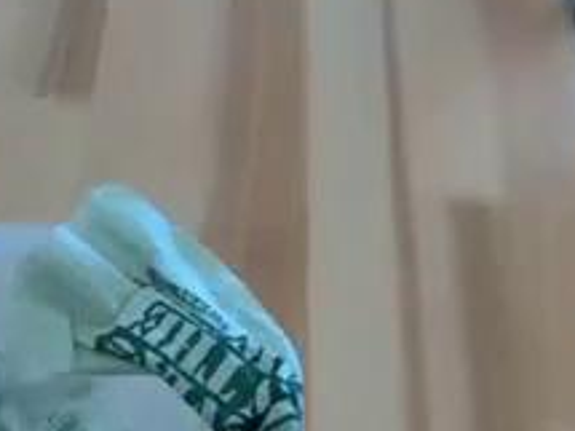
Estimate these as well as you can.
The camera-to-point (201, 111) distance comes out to 36.6 centimetres.
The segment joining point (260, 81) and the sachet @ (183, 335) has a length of 29.3 centimetres.
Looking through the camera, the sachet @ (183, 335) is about 10.2 centimetres away.
